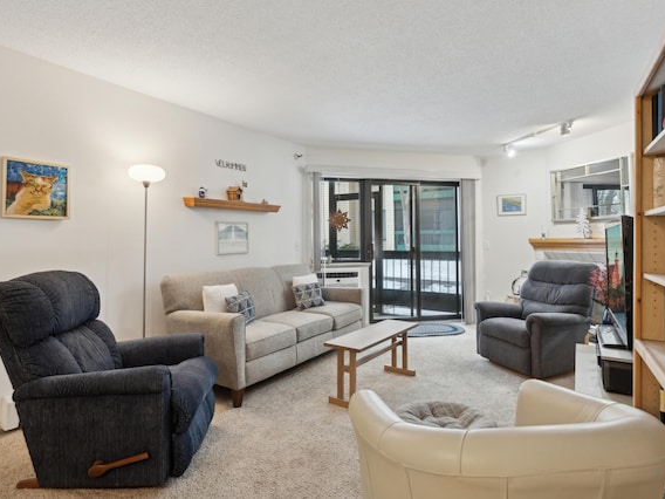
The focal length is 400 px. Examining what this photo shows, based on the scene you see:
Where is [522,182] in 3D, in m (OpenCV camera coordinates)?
(2.76, -0.98, 5.79)

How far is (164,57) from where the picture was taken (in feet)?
8.86

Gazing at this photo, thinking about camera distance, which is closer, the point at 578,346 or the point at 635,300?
the point at 635,300

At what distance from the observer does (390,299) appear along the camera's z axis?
5.86 meters

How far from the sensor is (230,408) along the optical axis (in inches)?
115

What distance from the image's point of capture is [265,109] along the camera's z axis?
3.79 metres

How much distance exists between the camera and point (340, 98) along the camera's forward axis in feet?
11.5

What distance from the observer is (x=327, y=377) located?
3.55 meters

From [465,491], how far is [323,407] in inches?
84.6

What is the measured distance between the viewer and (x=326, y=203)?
218 inches

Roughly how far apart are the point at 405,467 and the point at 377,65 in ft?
8.67

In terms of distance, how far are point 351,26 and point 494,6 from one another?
78 cm

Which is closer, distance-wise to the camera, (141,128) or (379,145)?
(141,128)

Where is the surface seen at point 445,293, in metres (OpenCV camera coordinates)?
(1.71, 0.66, 6.03)

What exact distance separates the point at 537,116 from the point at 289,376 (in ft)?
11.7

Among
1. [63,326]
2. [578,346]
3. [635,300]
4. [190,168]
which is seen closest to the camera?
[635,300]

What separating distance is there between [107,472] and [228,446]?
2.14ft

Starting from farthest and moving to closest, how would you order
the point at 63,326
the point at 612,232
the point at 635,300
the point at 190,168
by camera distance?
1. the point at 190,168
2. the point at 612,232
3. the point at 63,326
4. the point at 635,300

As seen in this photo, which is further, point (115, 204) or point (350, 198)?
point (350, 198)

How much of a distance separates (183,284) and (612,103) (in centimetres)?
426

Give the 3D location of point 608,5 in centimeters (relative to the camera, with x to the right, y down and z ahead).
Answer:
(148, -131, 215)

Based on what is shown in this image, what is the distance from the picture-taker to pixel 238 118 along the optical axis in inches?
161

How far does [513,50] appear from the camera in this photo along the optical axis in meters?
2.66
